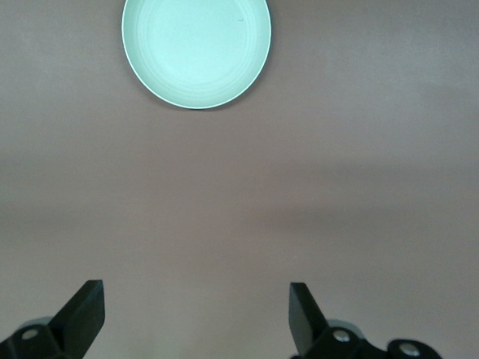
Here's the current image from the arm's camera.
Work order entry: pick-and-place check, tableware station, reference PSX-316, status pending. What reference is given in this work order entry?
PSX-316
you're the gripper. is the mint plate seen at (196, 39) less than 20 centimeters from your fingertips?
no
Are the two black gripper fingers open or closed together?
Open, spread apart
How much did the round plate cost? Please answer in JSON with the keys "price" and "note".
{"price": null, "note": "The price can't be told from the photo."}
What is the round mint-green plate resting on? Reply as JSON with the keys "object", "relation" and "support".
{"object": "mint-green plate", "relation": "on", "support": "plain greyish surface"}
